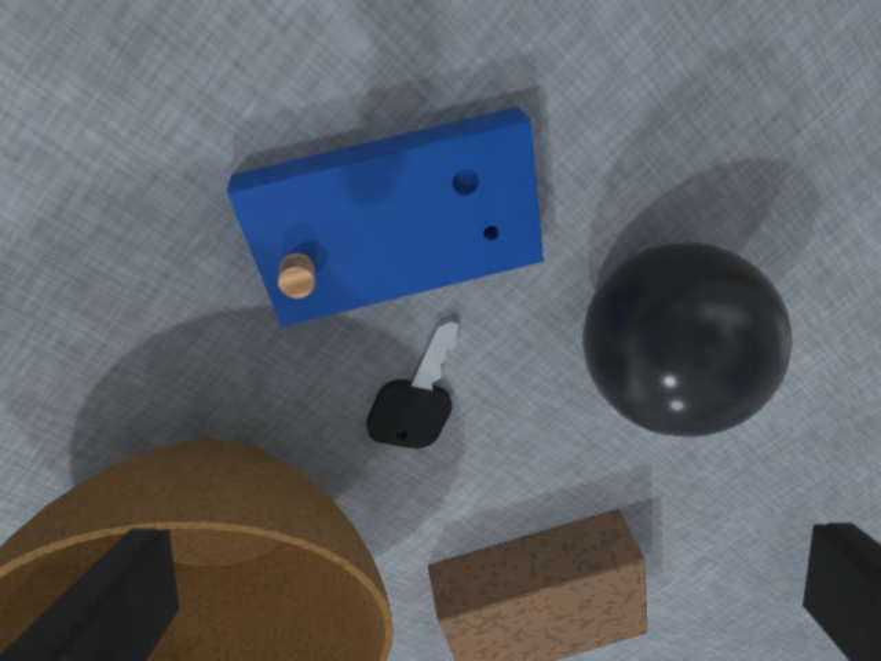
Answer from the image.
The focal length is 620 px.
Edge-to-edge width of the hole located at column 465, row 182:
0.3 in
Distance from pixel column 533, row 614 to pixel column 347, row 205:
7.4 in
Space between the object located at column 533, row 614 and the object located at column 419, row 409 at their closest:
2.8 in
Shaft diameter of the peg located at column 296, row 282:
0.4 in
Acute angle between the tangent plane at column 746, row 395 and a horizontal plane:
9 degrees
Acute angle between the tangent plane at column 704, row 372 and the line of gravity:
66 degrees
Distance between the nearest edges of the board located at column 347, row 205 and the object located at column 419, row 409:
0.7 in
